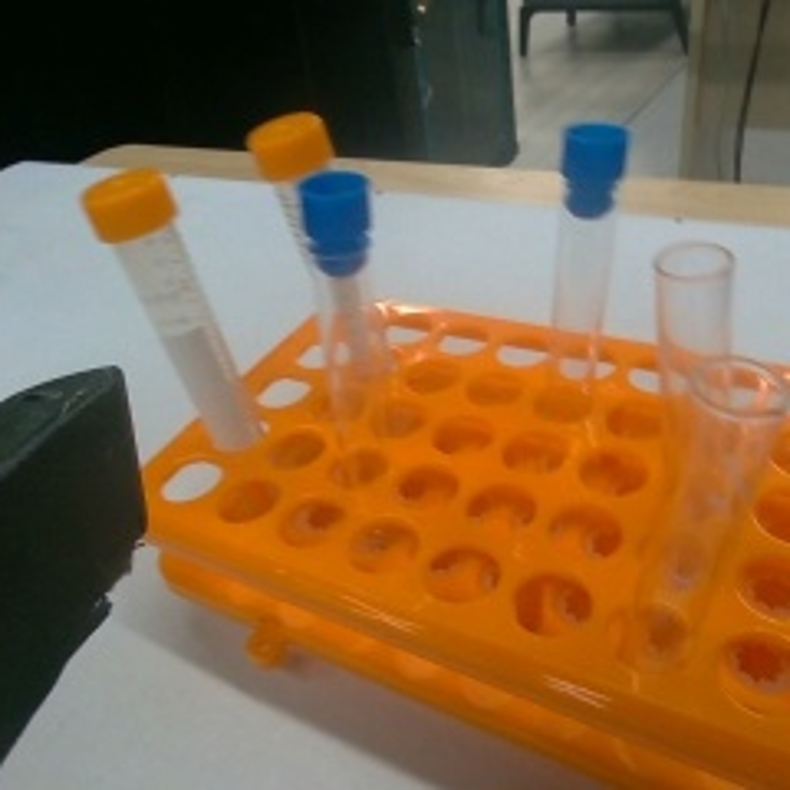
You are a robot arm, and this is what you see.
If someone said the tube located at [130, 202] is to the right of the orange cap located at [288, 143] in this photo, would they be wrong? Yes.
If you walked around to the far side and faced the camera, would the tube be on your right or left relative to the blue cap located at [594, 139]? Right.
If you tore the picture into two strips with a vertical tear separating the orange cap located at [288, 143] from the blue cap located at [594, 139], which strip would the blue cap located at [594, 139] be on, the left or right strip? Right.
